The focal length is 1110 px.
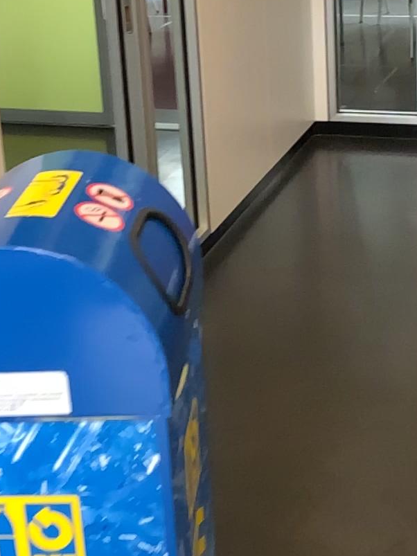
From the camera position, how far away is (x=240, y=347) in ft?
11.1

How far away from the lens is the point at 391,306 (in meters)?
3.57

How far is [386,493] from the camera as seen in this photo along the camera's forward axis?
267 centimetres

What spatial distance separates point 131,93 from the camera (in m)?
3.34

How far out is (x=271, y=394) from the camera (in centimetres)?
312

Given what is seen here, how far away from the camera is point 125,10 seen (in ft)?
10.7

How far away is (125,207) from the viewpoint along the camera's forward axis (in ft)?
4.97

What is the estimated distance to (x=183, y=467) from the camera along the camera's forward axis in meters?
1.54
